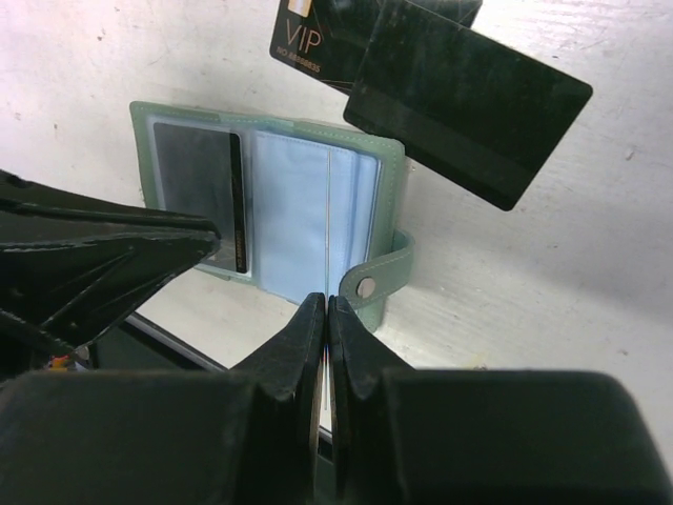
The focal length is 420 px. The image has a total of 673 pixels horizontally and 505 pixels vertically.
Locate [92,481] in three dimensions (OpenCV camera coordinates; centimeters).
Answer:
(-1.7, 1.6, 2.8)

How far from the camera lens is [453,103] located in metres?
0.16

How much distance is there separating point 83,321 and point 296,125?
0.14 meters

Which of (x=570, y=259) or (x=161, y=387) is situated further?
(x=570, y=259)

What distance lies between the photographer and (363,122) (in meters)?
0.19

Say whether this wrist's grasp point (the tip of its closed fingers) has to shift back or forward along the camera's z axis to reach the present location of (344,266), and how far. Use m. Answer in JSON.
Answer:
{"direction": "forward", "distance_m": 0.063}

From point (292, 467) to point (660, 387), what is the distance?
17.4 cm

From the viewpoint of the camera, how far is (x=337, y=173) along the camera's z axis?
0.20m

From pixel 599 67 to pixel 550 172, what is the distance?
0.04 metres

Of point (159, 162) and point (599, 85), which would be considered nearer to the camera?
point (599, 85)

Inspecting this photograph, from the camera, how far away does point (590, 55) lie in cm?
13.7

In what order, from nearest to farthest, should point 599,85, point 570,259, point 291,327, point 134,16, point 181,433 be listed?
point 181,433 < point 291,327 < point 599,85 < point 570,259 < point 134,16

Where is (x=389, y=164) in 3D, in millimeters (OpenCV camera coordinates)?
(24, -38, 183)

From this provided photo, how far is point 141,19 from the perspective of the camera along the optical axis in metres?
0.23

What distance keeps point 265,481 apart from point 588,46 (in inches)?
6.29

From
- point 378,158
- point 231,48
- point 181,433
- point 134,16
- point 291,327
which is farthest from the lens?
point 134,16

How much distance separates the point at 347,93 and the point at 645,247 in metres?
0.13

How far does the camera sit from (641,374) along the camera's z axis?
0.548ft

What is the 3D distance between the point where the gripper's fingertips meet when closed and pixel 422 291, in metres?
0.07

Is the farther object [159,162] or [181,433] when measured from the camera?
[159,162]

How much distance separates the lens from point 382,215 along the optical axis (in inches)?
7.63

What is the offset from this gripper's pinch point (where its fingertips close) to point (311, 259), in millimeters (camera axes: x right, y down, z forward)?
(-9, -14, 72)

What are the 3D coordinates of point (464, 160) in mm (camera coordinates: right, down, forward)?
(54, -37, 171)

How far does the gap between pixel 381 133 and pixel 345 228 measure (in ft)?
0.16

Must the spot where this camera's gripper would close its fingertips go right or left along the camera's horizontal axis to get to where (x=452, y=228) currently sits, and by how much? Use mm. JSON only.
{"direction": "right", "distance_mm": 56}

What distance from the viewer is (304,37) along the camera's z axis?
18.6cm

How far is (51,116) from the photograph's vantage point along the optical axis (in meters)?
0.31
